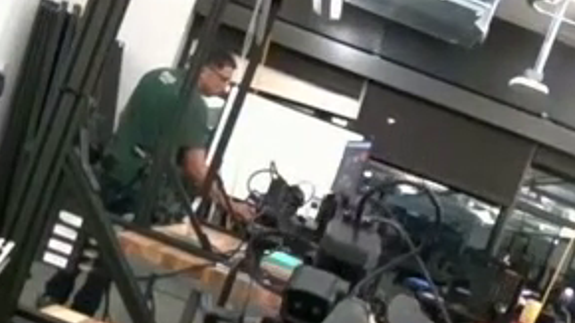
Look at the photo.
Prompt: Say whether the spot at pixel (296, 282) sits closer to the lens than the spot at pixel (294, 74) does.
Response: yes

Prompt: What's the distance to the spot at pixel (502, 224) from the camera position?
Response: approx. 4.58 m

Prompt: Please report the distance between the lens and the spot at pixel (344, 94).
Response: approx. 4.72 m

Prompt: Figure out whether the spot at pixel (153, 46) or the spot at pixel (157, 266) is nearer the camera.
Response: the spot at pixel (157, 266)

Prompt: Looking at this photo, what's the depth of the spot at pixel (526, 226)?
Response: approx. 4.57 m

